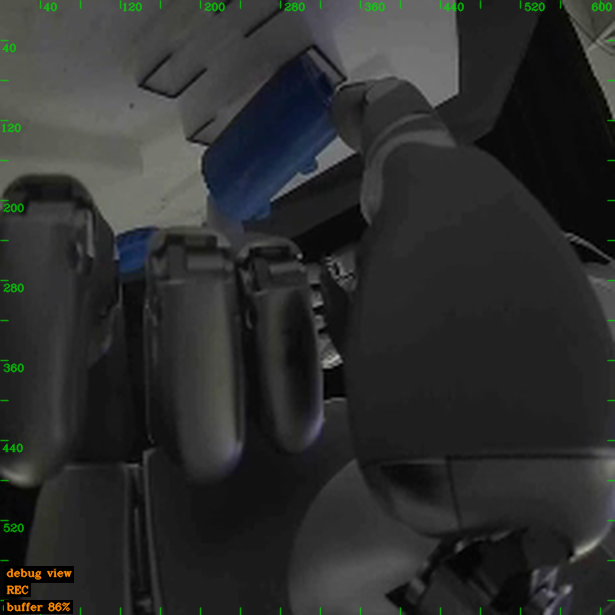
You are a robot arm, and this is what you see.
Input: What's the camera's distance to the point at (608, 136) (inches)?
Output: The distance between the lens and the point at (608, 136) is 37.8 inches.
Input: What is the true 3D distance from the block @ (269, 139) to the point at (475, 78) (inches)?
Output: distance from the block @ (269, 139) to the point at (475, 78) is roughly 10.3 inches
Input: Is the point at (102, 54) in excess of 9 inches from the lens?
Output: no
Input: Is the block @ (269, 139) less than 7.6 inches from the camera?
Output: yes
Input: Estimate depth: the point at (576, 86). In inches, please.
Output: The point at (576, 86) has a depth from the camera of 38.5 inches.
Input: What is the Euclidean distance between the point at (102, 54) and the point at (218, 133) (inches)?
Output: The estimated distance from the point at (218, 133) to the point at (102, 54) is 2.4 inches.
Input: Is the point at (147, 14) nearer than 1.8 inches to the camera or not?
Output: no
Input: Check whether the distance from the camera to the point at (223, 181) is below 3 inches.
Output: no
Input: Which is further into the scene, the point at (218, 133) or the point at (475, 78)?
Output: Of the point at (218, 133) and the point at (475, 78), the one with the larger depth is the point at (475, 78).
